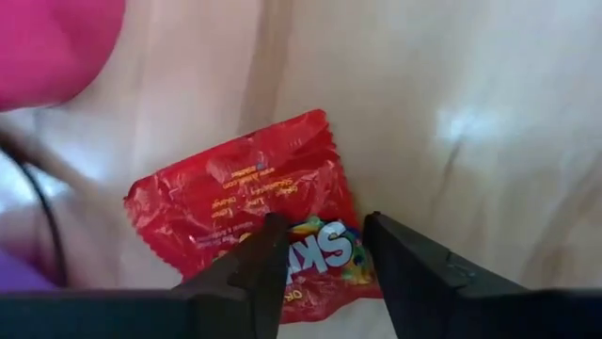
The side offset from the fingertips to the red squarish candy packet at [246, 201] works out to 2.9cm to the left.
